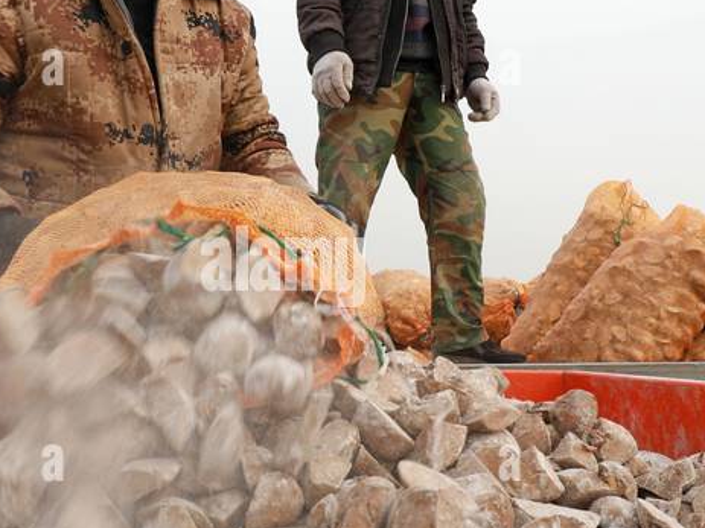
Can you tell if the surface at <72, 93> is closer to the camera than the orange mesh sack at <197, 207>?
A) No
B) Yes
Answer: A) No
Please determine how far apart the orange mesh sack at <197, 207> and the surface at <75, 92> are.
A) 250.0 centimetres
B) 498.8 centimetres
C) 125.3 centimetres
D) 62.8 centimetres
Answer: D) 62.8 centimetres
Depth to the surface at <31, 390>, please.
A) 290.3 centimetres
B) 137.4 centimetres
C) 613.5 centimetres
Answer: B) 137.4 centimetres
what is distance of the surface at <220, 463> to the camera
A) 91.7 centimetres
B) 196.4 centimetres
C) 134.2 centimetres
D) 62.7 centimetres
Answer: C) 134.2 centimetres
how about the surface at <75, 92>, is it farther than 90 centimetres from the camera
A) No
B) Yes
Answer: B) Yes
